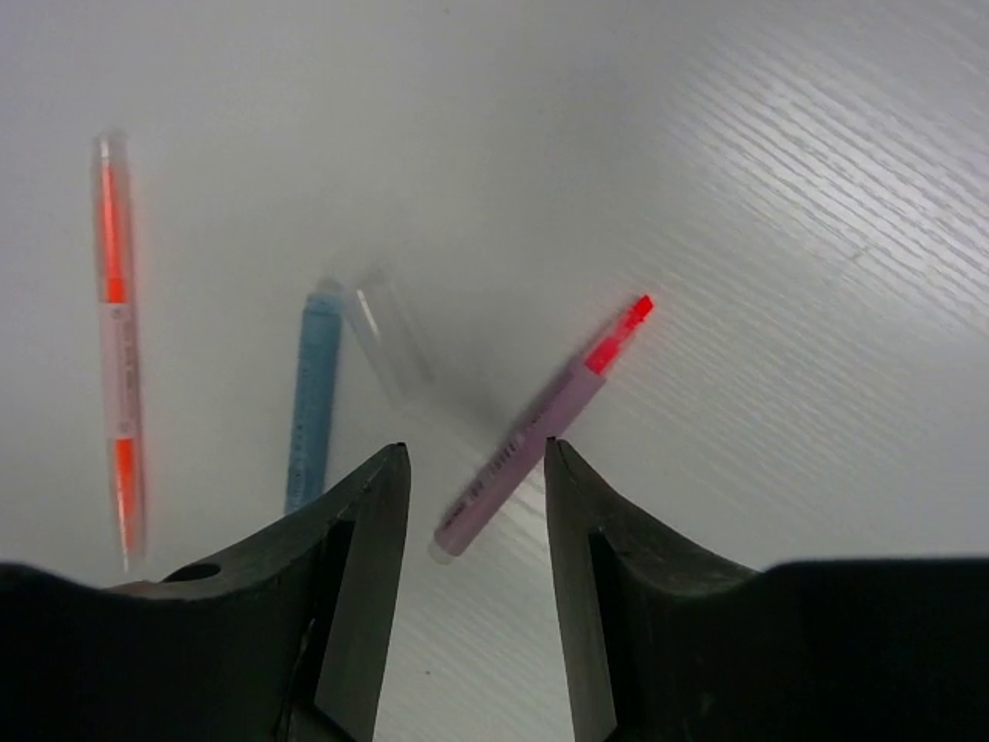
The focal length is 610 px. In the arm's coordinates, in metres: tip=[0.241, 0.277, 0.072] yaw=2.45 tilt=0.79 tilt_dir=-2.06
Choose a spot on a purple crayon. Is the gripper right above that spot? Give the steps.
Purple crayon: pixel (533, 433)
Going straight down, the gripper lands at: (508, 423)
Offset right in the image ≈ 0.008 m
Offset up in the image ≈ -0.003 m
Image right, in the arm's axes = (cos(yaw), sin(yaw)) = (cos(2.45), sin(2.45)) = (-0.770, 0.638)
Image up, in the arm's axes = (-sin(yaw), cos(yaw)) = (-0.638, -0.770)
Move = offset right * image right + offset up * image up = 0.008 * (-0.770, 0.638) + (-0.003) * (-0.638, -0.770) = (-0.004, 0.007) m
New position = tip + move = (0.241, 0.277) + (-0.004, 0.007) = (0.237, 0.284) m
Distance to move = sqrt((-0.004)^2 + 0.007^2) = 0.008 m
Lined up (within 0.02 m)? 0.008 < 0.02, so yes
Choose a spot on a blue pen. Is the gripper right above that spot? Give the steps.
Blue pen: pixel (312, 405)
Going straight down, the gripper lands at: (508, 423)
Offset right in the image ≈ -0.064 m
Offset up in the image ≈ 0.005 m
Image right, in the arm's axes = (cos(yaw), sin(yaw)) = (cos(2.45), sin(2.45)) = (-0.770, 0.638)
Image up, in the arm's axes = (-sin(yaw), cos(yaw)) = (-0.638, -0.770)
Move = offset right * image right + offset up * image up = -0.064 * (-0.770, 0.638) + 0.005 * (-0.638, -0.770) = (0.046, -0.045) m
New position = tip + move = (0.241, 0.277) + (0.046, -0.045) = (0.287, 0.232) m
Distance to move = sqrt(0.046^2 + (-0.045)^2) = 0.064 m
Lined up (within 0.02 m)? 0.064 >= 0.02, so no
